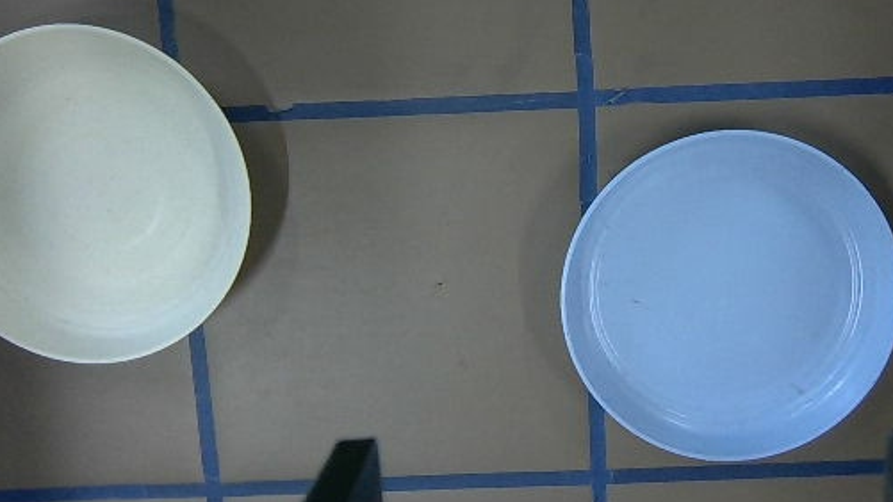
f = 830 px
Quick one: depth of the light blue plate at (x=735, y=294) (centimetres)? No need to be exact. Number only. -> 50
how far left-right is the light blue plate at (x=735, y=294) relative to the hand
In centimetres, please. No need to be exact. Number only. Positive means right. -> 9
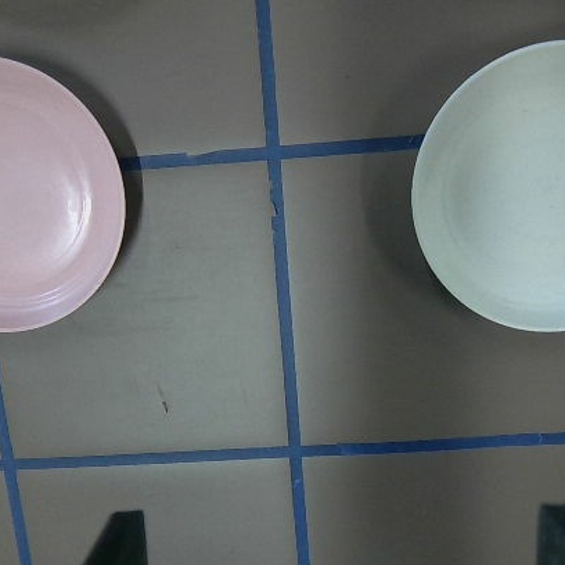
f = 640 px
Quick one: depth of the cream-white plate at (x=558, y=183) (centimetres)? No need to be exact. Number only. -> 46
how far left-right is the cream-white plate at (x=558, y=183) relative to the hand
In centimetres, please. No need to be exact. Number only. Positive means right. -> 18
